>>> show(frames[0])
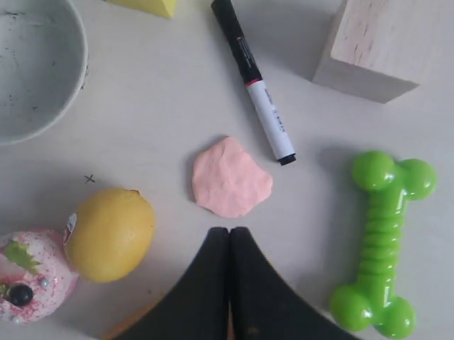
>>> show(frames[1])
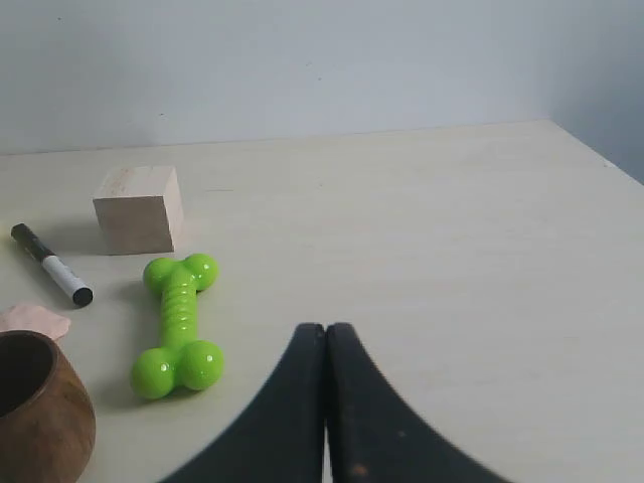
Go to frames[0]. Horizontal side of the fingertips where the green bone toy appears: right
